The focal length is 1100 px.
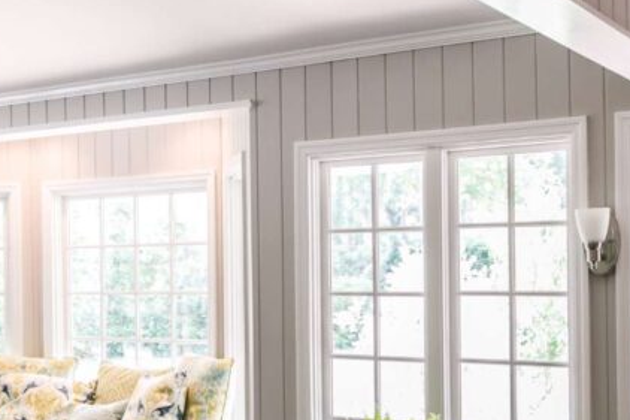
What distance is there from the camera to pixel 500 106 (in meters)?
4.41

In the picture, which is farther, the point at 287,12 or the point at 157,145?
the point at 157,145

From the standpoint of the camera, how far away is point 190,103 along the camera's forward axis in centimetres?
520

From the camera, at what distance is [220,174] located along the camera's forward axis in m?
5.85

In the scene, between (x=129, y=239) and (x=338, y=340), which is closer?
(x=338, y=340)

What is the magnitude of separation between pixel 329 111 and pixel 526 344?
1.30 meters

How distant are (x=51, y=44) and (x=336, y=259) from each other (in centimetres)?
161

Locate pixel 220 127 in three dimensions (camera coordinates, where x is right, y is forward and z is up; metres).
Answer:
(-0.51, 5.86, 0.43)

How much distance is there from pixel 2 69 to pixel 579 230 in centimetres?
288

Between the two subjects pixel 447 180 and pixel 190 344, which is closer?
pixel 447 180

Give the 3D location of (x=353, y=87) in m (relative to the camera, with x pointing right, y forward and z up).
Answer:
(0.15, 4.75, 0.51)

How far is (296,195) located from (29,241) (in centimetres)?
228

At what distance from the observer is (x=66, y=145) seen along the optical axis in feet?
20.8

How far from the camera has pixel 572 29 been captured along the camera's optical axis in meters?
3.25

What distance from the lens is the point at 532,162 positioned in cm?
441

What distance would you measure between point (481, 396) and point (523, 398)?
0.57 feet

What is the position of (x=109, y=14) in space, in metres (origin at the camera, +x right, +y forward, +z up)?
(-0.85, 4.58, 0.80)

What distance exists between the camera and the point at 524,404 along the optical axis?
4340 mm

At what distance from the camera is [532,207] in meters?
4.40

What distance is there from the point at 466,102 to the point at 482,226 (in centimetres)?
49

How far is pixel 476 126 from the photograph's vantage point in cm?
445
